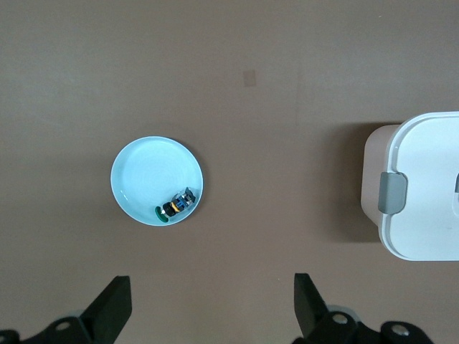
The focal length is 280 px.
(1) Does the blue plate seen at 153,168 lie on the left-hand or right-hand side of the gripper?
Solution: left
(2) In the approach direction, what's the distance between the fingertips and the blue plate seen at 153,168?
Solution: 401 millimetres
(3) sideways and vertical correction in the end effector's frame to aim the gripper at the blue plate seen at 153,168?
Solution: left: 147 millimetres, then up: 41 millimetres
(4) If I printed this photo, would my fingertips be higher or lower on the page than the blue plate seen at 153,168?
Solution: lower
